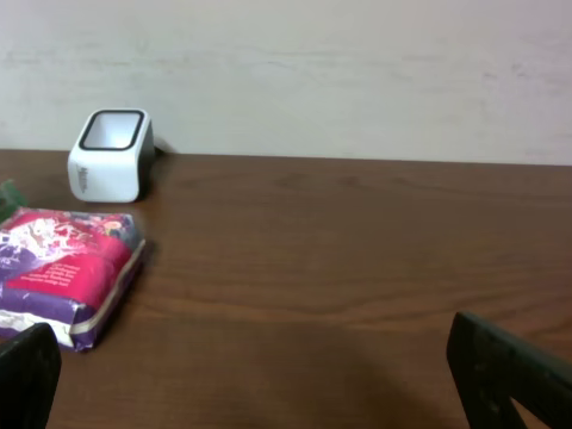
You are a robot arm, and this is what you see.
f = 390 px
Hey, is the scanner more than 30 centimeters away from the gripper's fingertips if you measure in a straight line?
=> yes
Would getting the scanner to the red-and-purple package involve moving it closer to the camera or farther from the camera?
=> closer
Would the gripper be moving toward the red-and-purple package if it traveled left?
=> yes
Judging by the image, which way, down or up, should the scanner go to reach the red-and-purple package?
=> down
